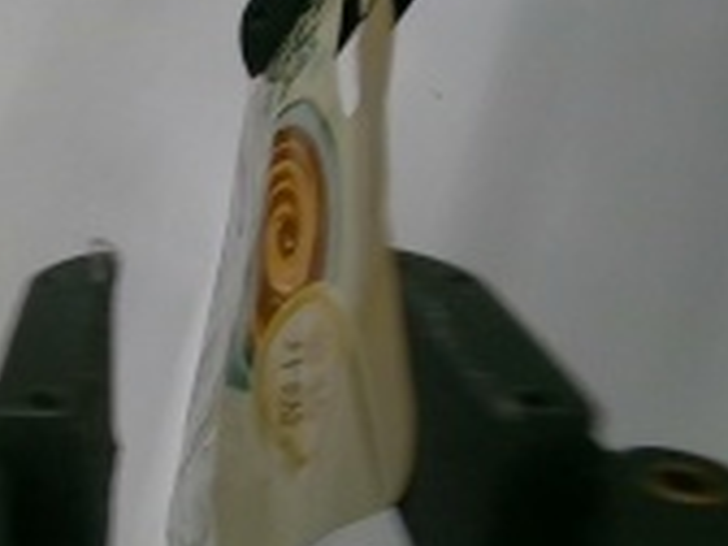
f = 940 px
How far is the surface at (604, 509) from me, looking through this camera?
0.075 m
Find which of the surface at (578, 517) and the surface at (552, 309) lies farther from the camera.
the surface at (552, 309)
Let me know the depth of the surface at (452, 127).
0.345 m
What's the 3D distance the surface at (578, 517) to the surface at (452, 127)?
0.274 m
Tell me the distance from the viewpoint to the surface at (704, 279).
0.329 m
